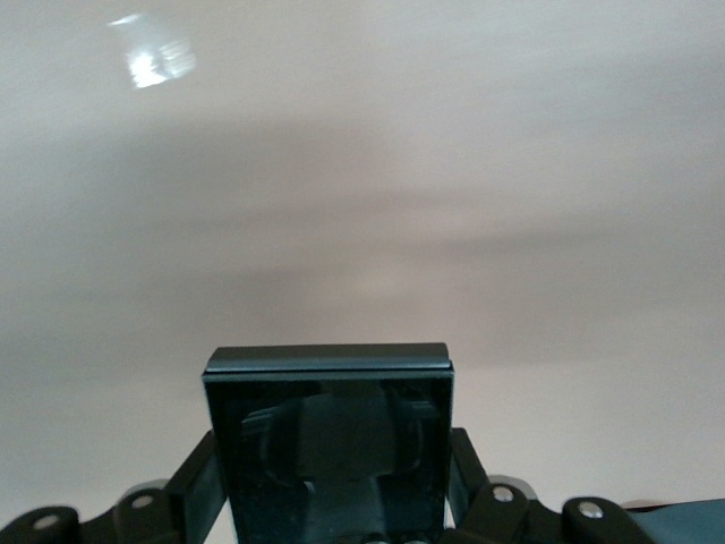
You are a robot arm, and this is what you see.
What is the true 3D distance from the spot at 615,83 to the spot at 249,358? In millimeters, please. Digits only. 217
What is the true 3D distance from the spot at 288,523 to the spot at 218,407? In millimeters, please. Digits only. 51
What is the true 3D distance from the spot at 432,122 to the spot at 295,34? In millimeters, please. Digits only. 78
